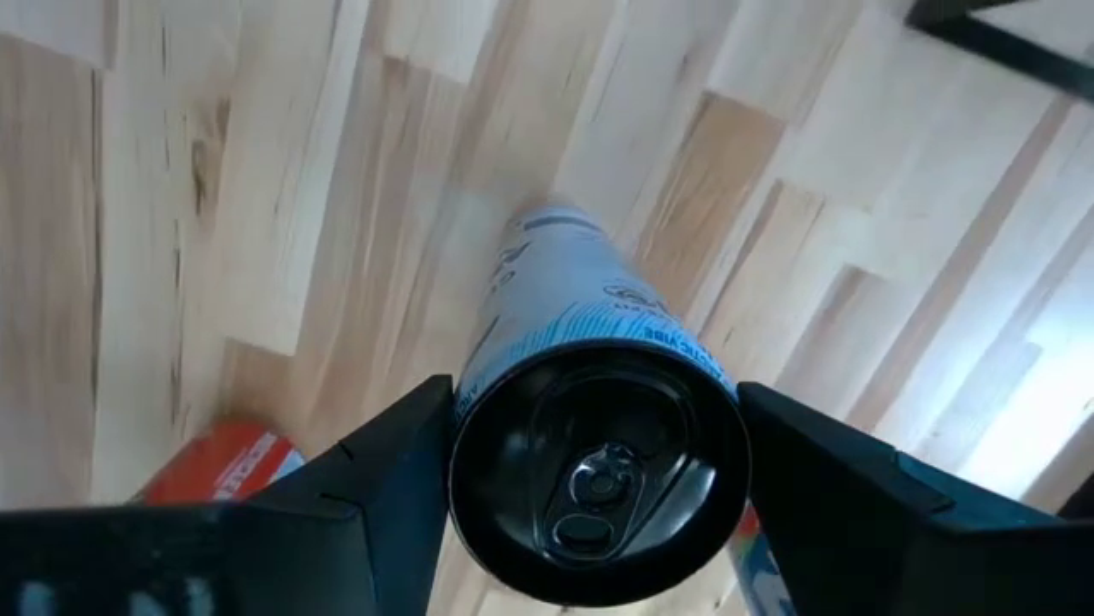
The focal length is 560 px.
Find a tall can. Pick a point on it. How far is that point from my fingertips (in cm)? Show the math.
Where the fingertips would meet: at (609, 403), depth: about 10.9 cm
Tall can: at (599, 473), depth: about 9.6 cm
Ahead = object depth - fingertip depth = 9.6 - 10.9 = -1.3 cm
Right of the fingertips: about -0.3 cm
Down from the fingertips: about 1.0 cm
Distance = sqrt(ahead^2 + right^2 + down^2) = sqrt((-1.3)^2 + (-0.3)^2 + 1.0^2) = 1.7 cm
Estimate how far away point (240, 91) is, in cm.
22.0
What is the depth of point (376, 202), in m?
0.237
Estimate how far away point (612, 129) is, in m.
0.226
